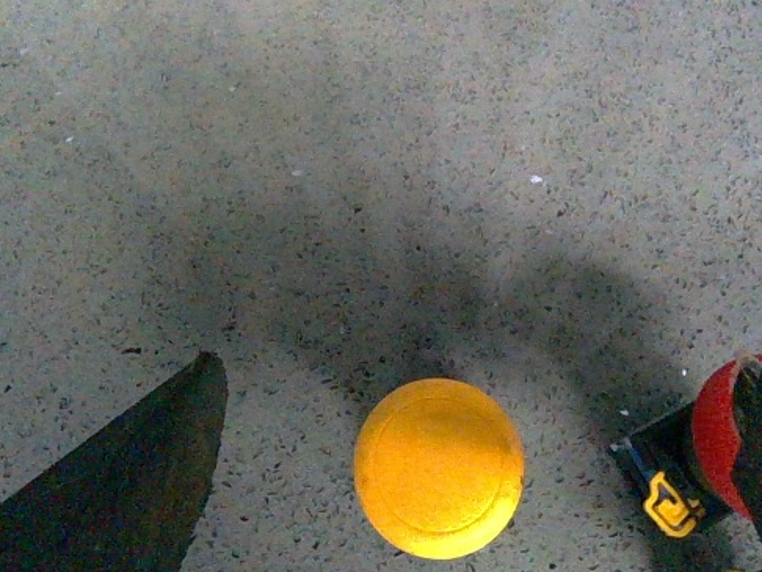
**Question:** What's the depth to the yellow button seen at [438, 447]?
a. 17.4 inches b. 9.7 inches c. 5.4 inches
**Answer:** c

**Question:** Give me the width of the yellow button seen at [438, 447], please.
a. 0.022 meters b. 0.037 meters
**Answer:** b

